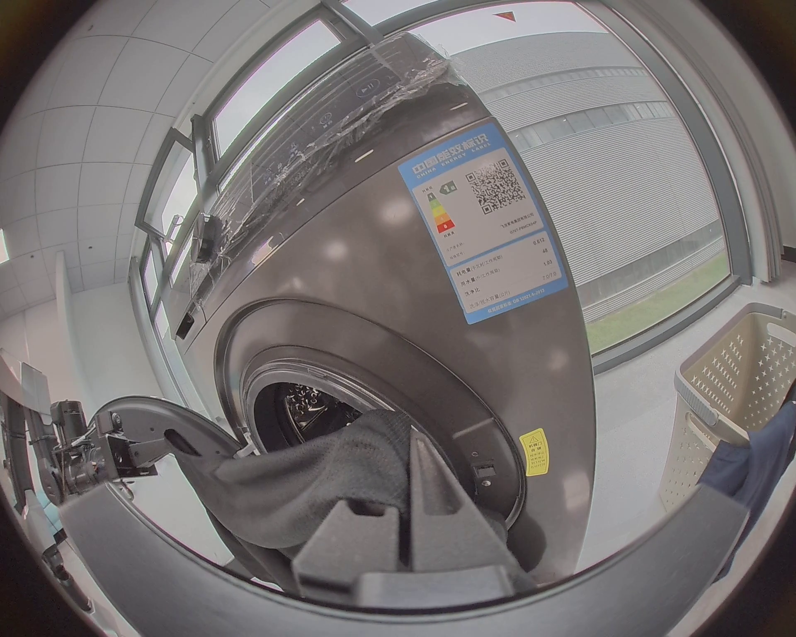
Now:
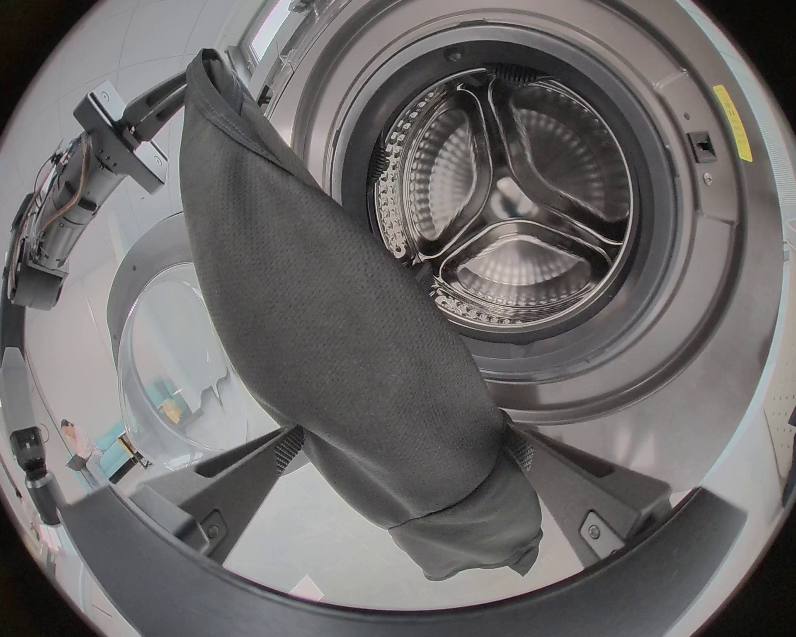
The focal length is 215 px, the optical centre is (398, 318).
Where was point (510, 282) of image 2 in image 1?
hidden
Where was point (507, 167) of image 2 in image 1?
hidden
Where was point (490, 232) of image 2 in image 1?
hidden
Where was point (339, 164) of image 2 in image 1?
[251, 406]
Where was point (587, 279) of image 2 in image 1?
hidden
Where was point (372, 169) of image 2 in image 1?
[276, 397]
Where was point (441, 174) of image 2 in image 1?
hidden
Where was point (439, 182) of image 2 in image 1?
hidden
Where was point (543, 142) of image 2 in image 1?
hidden
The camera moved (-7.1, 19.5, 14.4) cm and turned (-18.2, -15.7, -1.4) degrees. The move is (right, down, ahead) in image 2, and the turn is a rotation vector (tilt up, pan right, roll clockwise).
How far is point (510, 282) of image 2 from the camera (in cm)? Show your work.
Match in image 1: hidden, so can't triangulate
Estimated depth ≈ 43.6 cm
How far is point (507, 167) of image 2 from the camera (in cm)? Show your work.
Match in image 1: hidden, so can't triangulate
Estimated depth ≈ 31.5 cm
